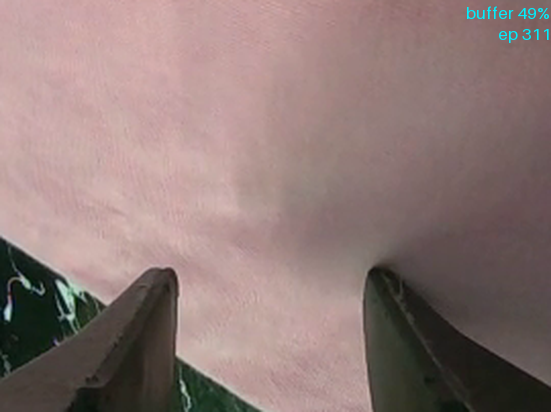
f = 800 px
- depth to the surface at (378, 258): 150 millimeters
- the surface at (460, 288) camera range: 139 millimeters
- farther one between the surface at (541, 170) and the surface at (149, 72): The surface at (149, 72)
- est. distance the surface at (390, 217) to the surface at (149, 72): 62 millimeters
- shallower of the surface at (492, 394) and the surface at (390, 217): The surface at (492, 394)
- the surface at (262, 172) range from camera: 160 millimeters
